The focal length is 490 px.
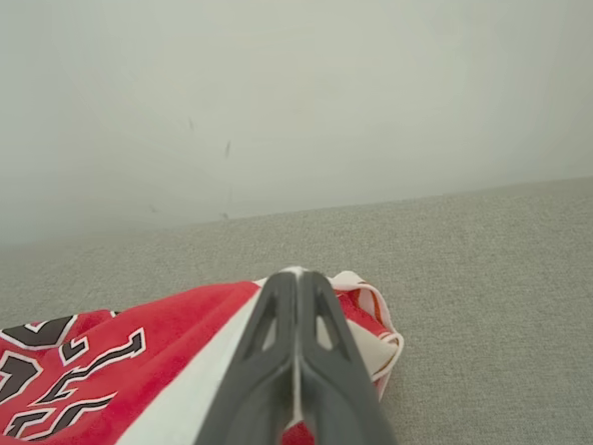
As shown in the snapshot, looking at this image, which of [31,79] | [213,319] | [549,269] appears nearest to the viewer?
[213,319]

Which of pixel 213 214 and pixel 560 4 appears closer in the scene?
pixel 560 4

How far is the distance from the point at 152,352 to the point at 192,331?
0.025 meters

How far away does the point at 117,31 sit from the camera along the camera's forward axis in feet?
1.647

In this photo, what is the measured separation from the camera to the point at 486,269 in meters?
0.318

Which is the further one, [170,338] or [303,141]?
[303,141]

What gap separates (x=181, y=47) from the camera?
506 millimetres

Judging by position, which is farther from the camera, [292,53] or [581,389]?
[292,53]

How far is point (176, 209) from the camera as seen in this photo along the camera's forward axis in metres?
0.624

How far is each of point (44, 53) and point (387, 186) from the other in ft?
1.298

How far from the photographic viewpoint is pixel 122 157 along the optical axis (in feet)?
1.924

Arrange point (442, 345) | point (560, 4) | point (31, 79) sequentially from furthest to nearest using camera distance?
point (31, 79)
point (560, 4)
point (442, 345)

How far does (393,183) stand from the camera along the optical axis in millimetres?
573

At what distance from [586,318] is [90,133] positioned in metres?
0.522

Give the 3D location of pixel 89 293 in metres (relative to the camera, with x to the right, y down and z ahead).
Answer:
(-0.155, 0.053, 0.373)

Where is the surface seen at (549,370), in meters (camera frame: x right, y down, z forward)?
(0.131, 0.077, 0.249)

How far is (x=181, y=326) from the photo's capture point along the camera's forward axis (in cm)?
23.5

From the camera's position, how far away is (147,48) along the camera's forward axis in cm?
50.9

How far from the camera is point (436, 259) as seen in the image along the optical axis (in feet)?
1.100

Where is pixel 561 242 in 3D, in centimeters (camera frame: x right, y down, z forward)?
(18.1, 1.3, 33.2)

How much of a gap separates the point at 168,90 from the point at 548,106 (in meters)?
0.399

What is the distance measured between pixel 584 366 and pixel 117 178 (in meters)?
0.526

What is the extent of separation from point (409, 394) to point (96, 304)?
0.759 ft
